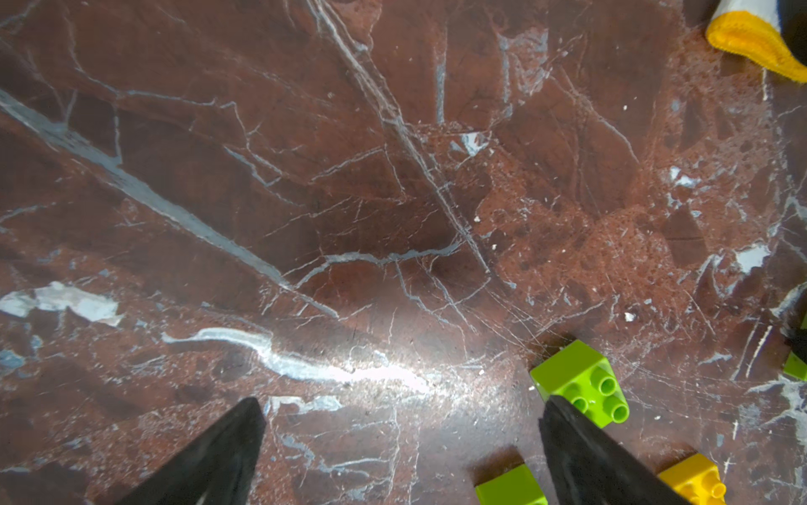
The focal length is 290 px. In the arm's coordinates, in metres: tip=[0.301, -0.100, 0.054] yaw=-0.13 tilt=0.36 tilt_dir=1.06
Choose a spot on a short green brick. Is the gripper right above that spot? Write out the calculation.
Short green brick: at (581, 385)
Where the gripper would land: (390, 348)
Error right in the image ≈ 0.089 m
Error up in the image ≈ -0.014 m
Image right, in the arm's axes = (cos(yaw), sin(yaw)) = (cos(-0.13), sin(-0.13)) = (0.992, -0.130)
Image up, in the arm's axes = (-sin(yaw), cos(yaw)) = (0.130, 0.992)
Move = error right × image right + error up × image up = 0.089 × (0.992, -0.130) + (-0.014) × (0.130, 0.992) = (0.086, -0.025) m
Target = tip + move = (0.301, -0.100) + (0.086, -0.025) = (0.387, -0.125) m
Distance to move = √(0.086² + (-0.025)²) = 0.090 m
Lined up (within 0.02 m)? 0.090 ≥ 0.02, so no
